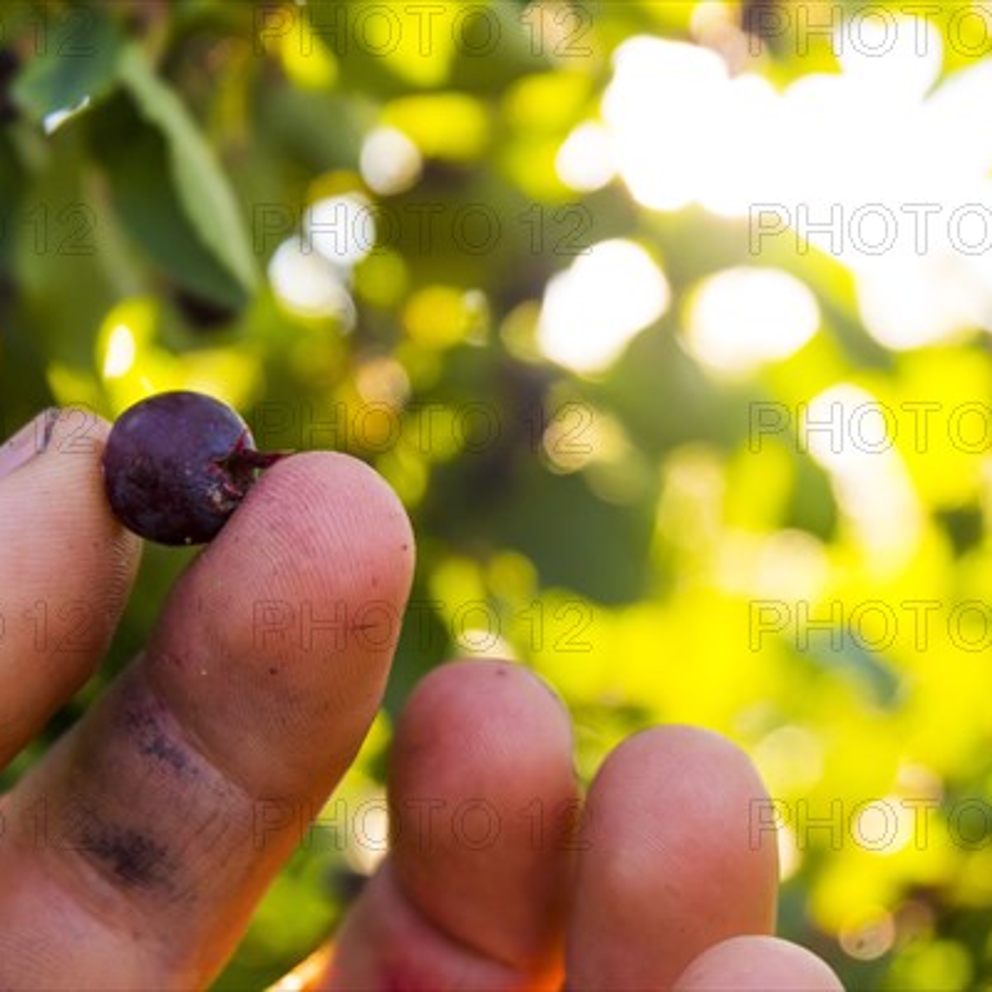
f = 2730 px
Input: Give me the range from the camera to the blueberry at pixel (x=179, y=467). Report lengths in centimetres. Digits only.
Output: 20.8
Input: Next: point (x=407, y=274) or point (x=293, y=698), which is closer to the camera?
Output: point (x=293, y=698)
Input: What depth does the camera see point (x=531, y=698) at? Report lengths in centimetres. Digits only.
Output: 23.9
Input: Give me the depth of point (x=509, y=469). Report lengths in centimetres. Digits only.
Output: 28.7
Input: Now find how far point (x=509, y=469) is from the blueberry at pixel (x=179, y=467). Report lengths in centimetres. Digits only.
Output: 8.3
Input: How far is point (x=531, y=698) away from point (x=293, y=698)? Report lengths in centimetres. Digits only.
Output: 3.5
